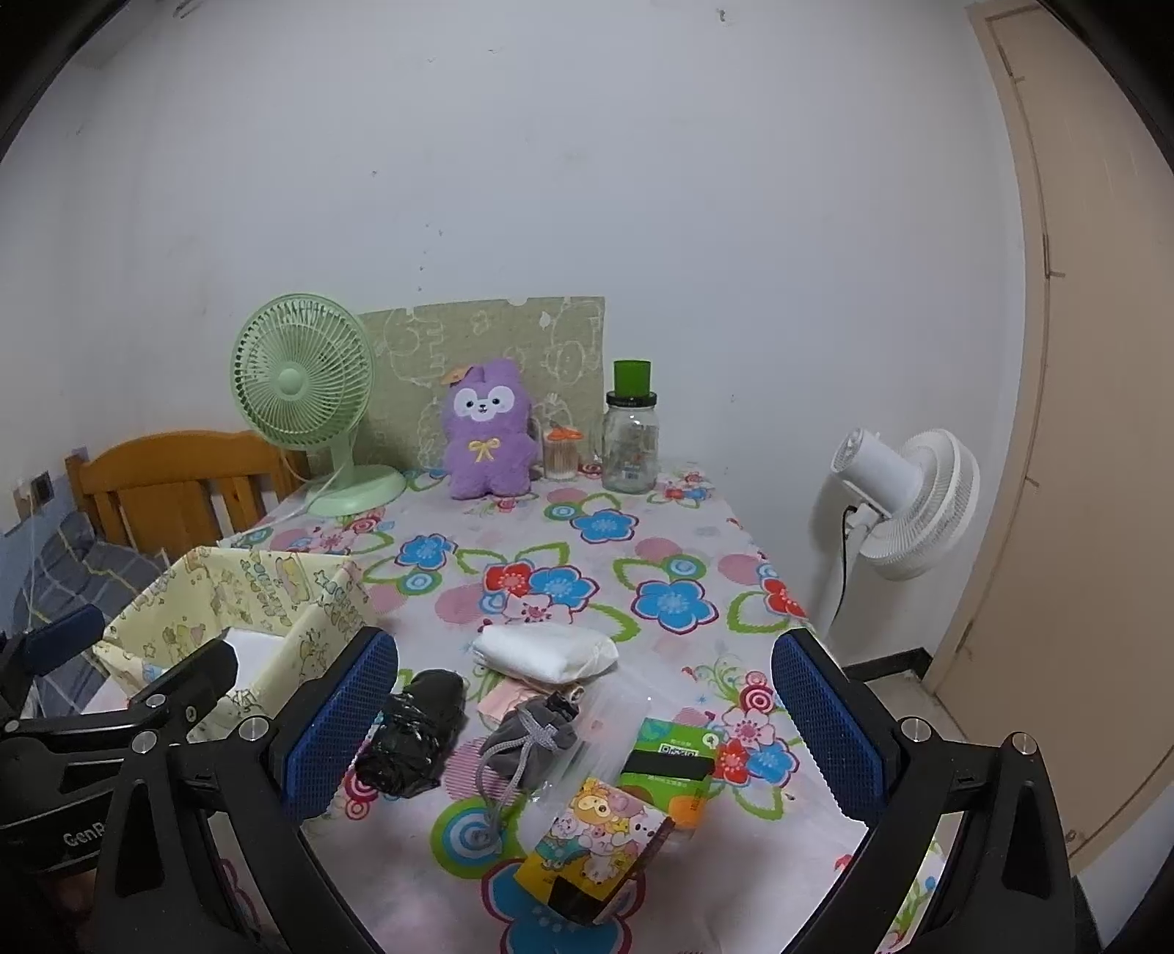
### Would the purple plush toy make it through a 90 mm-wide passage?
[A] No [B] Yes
A

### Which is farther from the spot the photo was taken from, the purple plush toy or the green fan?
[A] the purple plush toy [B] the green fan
A

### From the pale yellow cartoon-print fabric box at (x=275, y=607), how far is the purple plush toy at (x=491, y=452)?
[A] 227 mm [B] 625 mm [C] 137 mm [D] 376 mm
D

